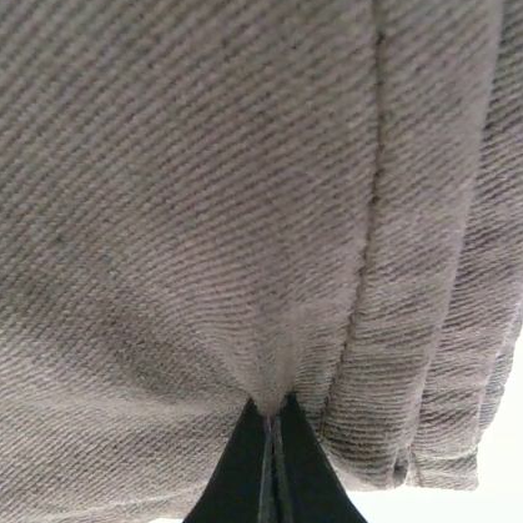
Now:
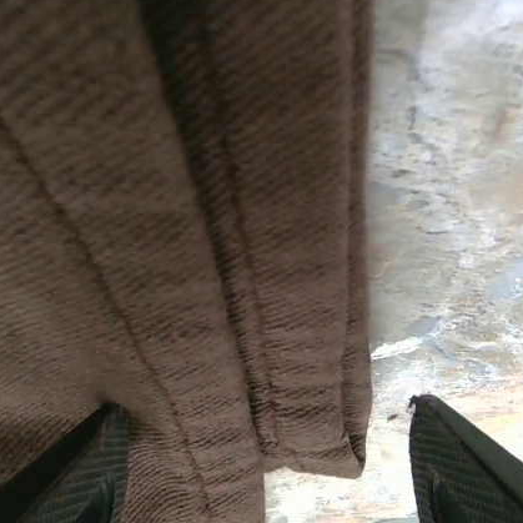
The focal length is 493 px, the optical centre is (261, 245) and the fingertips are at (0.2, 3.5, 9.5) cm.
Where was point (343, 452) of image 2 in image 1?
[470, 462]
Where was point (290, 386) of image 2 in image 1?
[439, 389]
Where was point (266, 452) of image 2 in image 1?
[396, 466]
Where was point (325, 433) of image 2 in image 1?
[464, 439]
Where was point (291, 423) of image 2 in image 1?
[433, 429]
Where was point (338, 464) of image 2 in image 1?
[462, 476]
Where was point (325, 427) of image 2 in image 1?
[466, 432]
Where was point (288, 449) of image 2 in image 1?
[415, 462]
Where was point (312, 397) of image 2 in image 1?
[458, 401]
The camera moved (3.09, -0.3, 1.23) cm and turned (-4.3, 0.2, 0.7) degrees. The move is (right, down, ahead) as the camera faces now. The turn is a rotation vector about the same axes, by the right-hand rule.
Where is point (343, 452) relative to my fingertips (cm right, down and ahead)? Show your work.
Match in image 1: (470, 462)
Lens distortion: small
With the camera's turn undone = (470, 462) rotated by (4.3, -0.2, -0.7) degrees = (464, 416)
Disparity in x = 464 - 343 = 121 px
Pixels from centre = 464 - 261 = 203 px
Depth = (focal length × move right - pixels from centre × move ahead) / disparity = (493 × 3.09 - 203 × 1.23) / 121 = (1523.37 - 249.69) / 121 = 1273.68 / 121 = 10.5 cm
Right of the camera = (x - centre x) × depth / focal length = (343 - 261) × 10.5 / 493 = 1.7 cm
Down from the camera = (y - centre y) × depth / focal length = (452 - 245) × 10.5 / 493 = 4.4 cm
Offset = (right, down, depth) - fingertips = (1.7, 4.4, 10.5) - (0.2, 3.5, 9.5) = (1.5, 0.9, 1.0) cm
If I closed now, would that point be between the fingertips? maybe
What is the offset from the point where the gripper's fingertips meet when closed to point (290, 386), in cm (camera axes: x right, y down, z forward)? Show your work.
Match in image 1: (439, 389)
Lens distortion: small
With the camera's turn undone = (439, 389) rotated by (4.3, -0.2, -0.7) degrees = (435, 347)
Disparity in x = 435 - 290 = 145 px
Pixels from centre = 435 - 261 = 174 px
Depth = (focal length × move right - pixels from centre × move ahead) / disparity = (493 × 3.09 - 174 × 1.23) / 145 = (1523.37 - 214.02) / 145 = 1309.35 / 145 = 9.0 cm
Right of the camera = (x - centre x) × depth / focal length = (290 - 261) × 9.0 / 493 = 0.5 cm
Down from the camera = (y - centre y) × depth / focal length = (386 - 245) × 9.0 / 493 = 2.6 cm
Offset = (right, down, depth) - fingertips = (0.5, 2.6, 9.0) - (0.2, 3.5, 9.5) = (0.3, -0.9, -0.5) cm
If I closed now, would that point be between the fingertips? yes
